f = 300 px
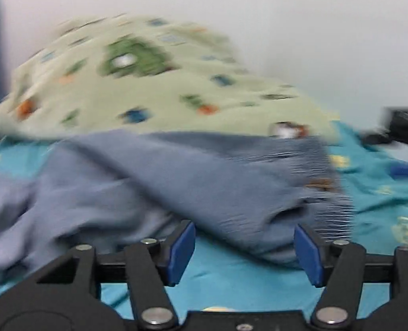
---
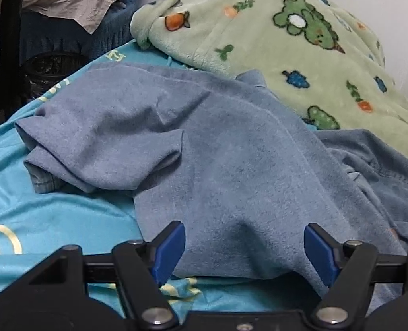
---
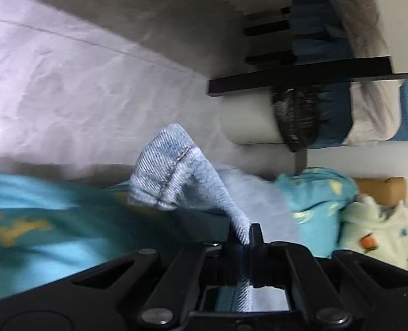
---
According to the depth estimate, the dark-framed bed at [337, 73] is 626 mm from the camera.
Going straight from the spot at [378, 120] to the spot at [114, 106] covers 714 mm.
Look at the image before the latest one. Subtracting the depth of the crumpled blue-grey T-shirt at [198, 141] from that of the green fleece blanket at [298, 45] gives 277 mm.
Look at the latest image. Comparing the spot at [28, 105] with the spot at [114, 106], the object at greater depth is the spot at [114, 106].
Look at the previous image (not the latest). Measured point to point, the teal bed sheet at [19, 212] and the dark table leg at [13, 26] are 598 mm apart.
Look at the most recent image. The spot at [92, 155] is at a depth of 600 mm.
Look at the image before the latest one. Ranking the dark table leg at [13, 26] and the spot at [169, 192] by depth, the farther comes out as the dark table leg at [13, 26].
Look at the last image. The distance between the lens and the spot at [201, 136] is 871 mm.
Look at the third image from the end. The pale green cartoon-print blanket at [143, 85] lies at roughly 671 mm from the camera.
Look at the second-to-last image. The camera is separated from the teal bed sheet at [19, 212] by 228 mm.
